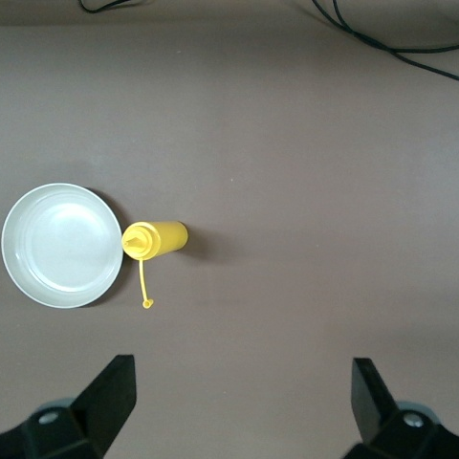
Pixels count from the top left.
Question: What's the vertical misalignment between the gripper heading and the yellow squeeze bottle at (146, 239), seen in the wrist cam? Tell me briefly.
Answer: Should be 17 millimeters up.

Question: lateral delta fingertips to the yellow squeeze bottle at (146, 239)
Tell me briefly.
Answer: Roughly 136 millimeters to the left.

Question: how far forward must the claw go to be level with the yellow squeeze bottle at (146, 239)
Tell me briefly.
Answer: 285 millimeters forward.

